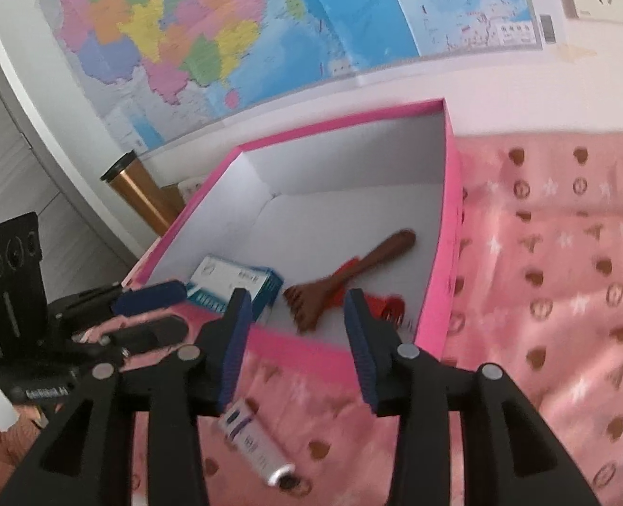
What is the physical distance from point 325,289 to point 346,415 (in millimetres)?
116

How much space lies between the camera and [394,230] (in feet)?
1.002

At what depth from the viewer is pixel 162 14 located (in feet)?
0.927

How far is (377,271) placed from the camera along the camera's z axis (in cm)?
28.3

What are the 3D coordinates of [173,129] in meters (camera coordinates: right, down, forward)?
(-0.275, -0.242, 0.496)

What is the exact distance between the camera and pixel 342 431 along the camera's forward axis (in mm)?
197

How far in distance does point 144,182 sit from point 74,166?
1066mm

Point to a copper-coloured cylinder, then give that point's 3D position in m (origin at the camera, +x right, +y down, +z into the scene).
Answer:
(137,192), at (-0.325, -0.108, 0.470)

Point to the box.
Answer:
(448, 229)

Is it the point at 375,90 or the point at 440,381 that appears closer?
the point at 440,381

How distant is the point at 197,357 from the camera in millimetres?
78

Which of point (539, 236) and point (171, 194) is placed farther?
point (171, 194)

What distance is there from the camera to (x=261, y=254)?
383 millimetres

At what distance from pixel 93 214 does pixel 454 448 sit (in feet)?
5.300

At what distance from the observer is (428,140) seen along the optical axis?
0.270 meters

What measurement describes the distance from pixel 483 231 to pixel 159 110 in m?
0.575

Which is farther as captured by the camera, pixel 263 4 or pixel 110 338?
pixel 263 4

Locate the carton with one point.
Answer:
[237, 284]

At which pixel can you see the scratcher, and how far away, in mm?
[356, 272], 277 mm

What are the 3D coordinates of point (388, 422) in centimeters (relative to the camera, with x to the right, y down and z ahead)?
(5.8, 12.8, 18.6)

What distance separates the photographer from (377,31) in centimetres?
22.5
